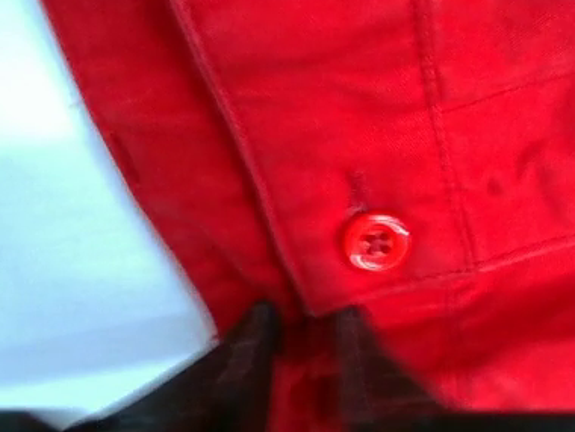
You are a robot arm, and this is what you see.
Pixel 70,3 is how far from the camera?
I'd estimate 10.9cm.
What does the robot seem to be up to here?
Handling a piece of clothing
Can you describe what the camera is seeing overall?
A close-up of red fabric with stitched seams and a shiny red button fills most of the view. A pale, bluish-white surface shows on the left. Dark, blurry gripper fingers reach in at the bottom edge.
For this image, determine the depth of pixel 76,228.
Close to 13.4cm.
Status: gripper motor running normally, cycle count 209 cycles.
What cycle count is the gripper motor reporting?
209 cycles
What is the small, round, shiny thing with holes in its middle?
A red button
